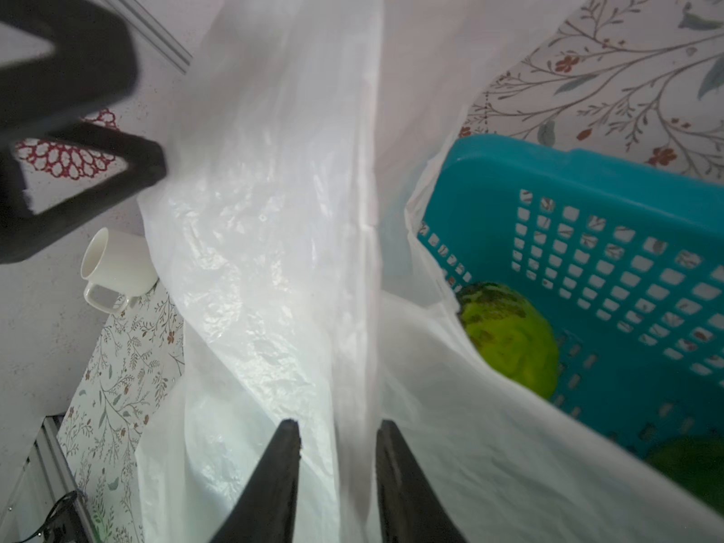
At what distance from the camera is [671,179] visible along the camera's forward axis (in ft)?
0.41

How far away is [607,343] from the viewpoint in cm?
20.1

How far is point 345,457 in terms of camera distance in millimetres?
99

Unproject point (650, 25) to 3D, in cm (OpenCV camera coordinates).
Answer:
(21.8, -17.6, 25.1)

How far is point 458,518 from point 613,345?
0.14 m

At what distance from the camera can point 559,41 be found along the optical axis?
28.2 centimetres

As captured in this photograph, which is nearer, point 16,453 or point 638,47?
point 638,47

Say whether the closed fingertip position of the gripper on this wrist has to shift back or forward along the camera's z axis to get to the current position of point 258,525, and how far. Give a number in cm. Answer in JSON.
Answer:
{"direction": "back", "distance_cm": 3.8}

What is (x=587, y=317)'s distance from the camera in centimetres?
20.4

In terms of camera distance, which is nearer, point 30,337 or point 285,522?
point 285,522

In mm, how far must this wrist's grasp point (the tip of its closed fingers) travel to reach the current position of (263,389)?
52

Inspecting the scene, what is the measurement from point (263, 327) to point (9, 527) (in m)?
0.84

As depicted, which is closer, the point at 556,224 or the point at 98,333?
the point at 556,224

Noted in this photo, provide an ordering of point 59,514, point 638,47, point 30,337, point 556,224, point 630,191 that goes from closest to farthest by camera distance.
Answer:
point 630,191, point 556,224, point 638,47, point 59,514, point 30,337

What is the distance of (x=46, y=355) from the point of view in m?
0.56

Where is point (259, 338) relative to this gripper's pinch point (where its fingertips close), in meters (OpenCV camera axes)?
(-0.037, -0.023, 0.034)

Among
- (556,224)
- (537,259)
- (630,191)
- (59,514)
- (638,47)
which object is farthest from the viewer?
(59,514)

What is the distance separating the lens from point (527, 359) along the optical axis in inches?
6.56

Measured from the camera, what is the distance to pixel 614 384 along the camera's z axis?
194 millimetres

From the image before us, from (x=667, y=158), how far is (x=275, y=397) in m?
0.28

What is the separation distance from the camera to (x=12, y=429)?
0.54 metres

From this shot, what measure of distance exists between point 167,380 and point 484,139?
0.48 meters

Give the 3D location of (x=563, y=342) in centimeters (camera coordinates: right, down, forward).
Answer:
(13.1, 4.3, 21.4)

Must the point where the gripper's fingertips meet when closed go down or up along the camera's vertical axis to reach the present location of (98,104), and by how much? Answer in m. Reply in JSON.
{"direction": "up", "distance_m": 0.089}

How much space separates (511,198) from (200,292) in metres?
0.17

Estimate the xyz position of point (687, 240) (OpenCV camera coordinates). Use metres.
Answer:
(0.122, -0.011, 0.126)

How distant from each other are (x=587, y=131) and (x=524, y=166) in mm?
143
